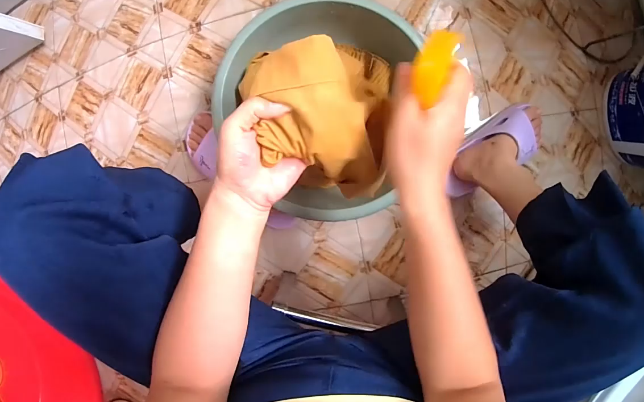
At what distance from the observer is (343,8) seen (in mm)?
632

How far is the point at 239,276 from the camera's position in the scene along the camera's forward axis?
0.32 m

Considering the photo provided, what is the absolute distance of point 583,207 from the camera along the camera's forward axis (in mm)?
344

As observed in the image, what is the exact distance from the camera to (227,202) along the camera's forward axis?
12.01 inches

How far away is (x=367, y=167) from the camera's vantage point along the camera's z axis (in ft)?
1.18

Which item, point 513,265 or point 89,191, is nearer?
point 89,191

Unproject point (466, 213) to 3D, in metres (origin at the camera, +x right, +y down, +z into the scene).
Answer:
(0.284, 0.025, 0.647)

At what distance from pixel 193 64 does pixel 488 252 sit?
27.80 inches

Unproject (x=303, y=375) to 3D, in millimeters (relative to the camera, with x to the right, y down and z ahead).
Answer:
(-18, 182, 331)

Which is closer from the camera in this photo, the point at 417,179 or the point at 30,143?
the point at 417,179

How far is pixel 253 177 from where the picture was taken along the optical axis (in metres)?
0.31

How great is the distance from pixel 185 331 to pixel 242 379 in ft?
0.33

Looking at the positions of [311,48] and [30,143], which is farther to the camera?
[30,143]

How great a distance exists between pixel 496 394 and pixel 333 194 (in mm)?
376

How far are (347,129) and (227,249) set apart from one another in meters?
0.15

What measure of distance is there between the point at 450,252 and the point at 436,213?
4.1 cm

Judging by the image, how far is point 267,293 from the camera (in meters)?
0.68

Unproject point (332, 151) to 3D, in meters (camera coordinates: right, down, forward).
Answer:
(0.009, -0.044, 0.309)

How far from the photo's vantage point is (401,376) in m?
0.34

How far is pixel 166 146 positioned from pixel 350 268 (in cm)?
43.4

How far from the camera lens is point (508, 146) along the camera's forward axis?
21.01 inches
